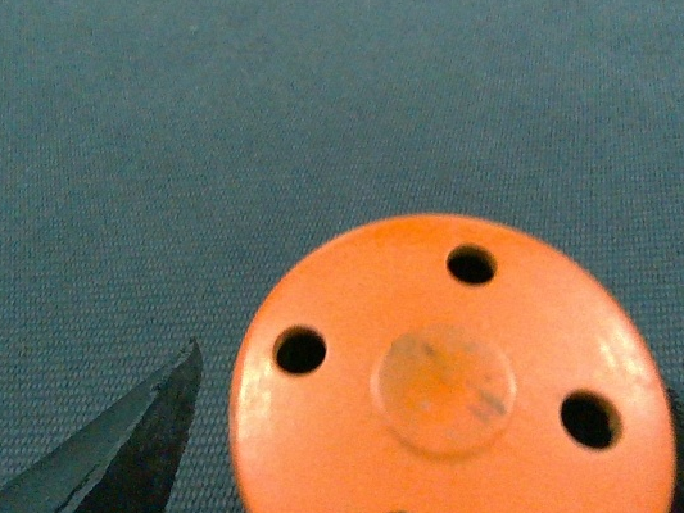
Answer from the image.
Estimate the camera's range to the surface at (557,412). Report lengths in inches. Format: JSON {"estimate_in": 2.5}
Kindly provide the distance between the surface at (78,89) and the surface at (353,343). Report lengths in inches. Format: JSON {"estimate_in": 8.0}
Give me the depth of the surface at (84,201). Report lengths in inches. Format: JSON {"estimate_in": 6.9}
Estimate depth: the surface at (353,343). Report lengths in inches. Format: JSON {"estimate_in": 2.7}
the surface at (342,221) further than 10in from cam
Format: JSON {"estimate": false}
